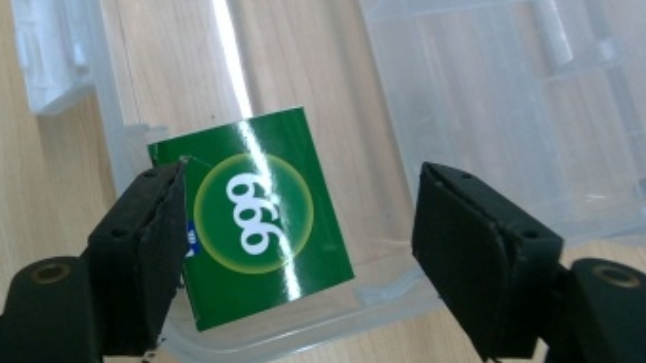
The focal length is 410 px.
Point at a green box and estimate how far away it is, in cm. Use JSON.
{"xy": [266, 255], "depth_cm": 18.4}
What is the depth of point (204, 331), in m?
0.175
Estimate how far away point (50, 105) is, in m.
0.194
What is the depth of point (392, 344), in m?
0.271
